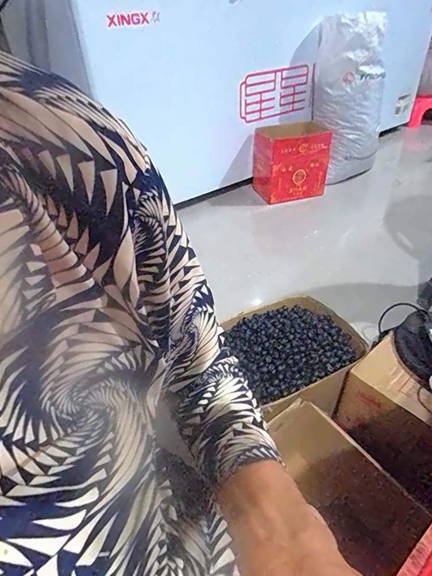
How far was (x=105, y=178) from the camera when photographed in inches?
6.99

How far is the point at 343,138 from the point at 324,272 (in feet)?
2.448

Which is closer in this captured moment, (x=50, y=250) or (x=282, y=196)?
(x=50, y=250)

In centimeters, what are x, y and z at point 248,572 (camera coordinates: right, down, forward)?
(1.8, 15.7, 20.0)

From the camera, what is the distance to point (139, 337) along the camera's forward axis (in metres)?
0.235

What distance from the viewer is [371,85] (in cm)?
159.4

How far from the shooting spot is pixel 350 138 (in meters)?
1.745

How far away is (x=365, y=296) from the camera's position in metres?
1.278

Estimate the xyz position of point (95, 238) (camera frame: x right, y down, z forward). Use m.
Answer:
(-0.062, -0.026, 0.186)

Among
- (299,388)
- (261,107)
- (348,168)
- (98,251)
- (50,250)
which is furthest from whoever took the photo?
(348,168)

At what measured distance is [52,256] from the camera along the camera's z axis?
0.169 metres

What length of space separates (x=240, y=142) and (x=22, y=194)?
1.818 m

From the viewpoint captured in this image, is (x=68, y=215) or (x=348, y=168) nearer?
(x=68, y=215)

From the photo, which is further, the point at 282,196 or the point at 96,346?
the point at 282,196

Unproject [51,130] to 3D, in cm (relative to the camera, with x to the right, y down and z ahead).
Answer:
(-7.5, -7.2, 16.5)

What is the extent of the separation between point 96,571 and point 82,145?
226 mm

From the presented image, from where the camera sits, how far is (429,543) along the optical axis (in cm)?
24.1

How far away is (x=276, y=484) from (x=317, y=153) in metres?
1.633

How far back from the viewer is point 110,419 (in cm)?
20.4

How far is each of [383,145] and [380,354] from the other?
6.988ft

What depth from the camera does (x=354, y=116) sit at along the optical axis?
1.692 metres

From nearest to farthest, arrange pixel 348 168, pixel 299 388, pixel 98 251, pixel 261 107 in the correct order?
1. pixel 98 251
2. pixel 299 388
3. pixel 261 107
4. pixel 348 168

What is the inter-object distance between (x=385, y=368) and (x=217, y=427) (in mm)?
530
